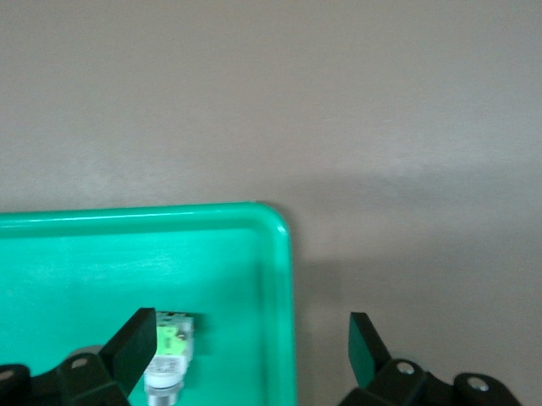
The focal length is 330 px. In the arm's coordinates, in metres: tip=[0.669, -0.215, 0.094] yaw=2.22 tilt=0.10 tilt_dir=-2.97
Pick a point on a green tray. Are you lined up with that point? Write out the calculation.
Green tray: at (80, 270)
Spot straight below the gripper: (255, 285)
Offset right in the picture ≈ -0.136 m
Offset up in the picture ≈ 0.016 m
Picture right, in the arm's axes = (cos(yaw), sin(yaw)) = (cos(2.22), sin(2.22)) = (-0.605, 0.797)
Picture up, in the arm's axes = (-sin(yaw), cos(yaw)) = (-0.797, -0.605)
Move = offset right · picture right + offset up · picture up = -0.136 · (-0.605, 0.797) + 0.016 · (-0.797, -0.605) = (0.070, -0.118) m
New position = tip + move = (0.669, -0.215) + (0.070, -0.118) = (0.739, -0.333) m
Length of the move = √(0.070² + (-0.118)²) = 0.137 m
Lined up (within 0.02 m)? 0.137 ≥ 0.02, so no
